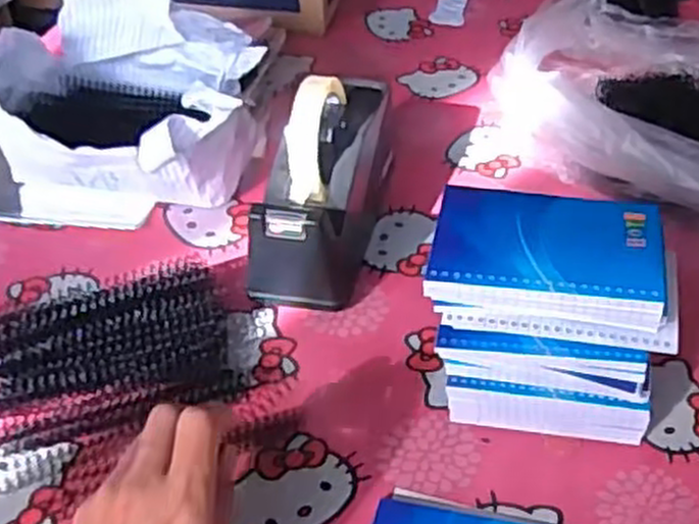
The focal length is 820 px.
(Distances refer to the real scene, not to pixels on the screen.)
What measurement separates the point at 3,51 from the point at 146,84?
4.92 inches

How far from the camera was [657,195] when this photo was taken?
0.672 meters

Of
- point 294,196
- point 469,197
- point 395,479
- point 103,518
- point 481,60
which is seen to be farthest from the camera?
point 481,60

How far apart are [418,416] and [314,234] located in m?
0.153

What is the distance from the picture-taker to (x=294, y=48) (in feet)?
3.195

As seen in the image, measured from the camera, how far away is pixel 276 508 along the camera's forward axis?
536 mm

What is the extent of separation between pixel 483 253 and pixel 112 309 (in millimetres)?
299

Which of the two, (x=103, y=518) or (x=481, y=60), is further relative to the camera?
(x=481, y=60)

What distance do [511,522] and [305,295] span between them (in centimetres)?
23.6

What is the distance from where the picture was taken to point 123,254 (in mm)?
735

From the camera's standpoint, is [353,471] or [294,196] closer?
[353,471]

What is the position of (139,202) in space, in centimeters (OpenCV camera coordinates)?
(-19.5, -5.8, 83.8)

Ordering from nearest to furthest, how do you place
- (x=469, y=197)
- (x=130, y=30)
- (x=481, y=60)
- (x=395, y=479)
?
(x=469, y=197), (x=395, y=479), (x=130, y=30), (x=481, y=60)

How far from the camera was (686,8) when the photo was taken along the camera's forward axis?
39.81 inches

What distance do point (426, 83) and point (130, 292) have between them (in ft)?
1.381

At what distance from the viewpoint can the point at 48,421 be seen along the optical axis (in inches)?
23.36

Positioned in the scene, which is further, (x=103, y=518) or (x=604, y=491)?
(x=604, y=491)

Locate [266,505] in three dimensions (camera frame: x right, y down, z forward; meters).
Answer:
(-0.048, 0.154, 0.538)

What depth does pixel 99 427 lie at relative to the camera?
593mm

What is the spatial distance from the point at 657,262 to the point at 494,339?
0.114 m

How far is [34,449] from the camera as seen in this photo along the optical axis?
0.584 metres

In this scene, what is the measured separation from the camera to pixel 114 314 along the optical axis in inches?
24.63

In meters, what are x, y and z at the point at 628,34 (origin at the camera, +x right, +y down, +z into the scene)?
(0.293, -0.240, 0.816)
